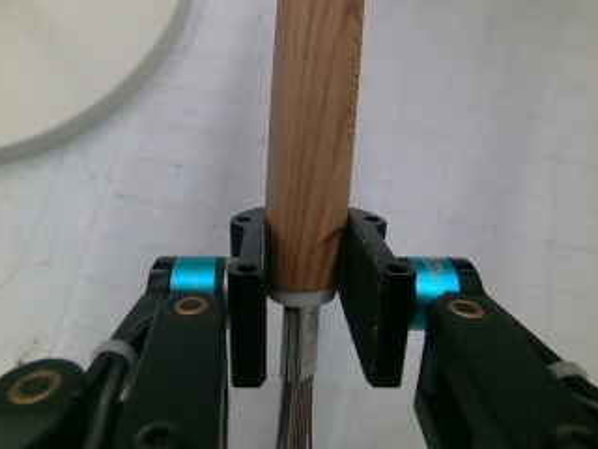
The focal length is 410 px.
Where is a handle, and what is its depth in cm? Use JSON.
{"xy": [318, 23], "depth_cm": 7.6}
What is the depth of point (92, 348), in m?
0.169
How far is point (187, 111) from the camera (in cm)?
19.4
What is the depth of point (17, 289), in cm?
17.6
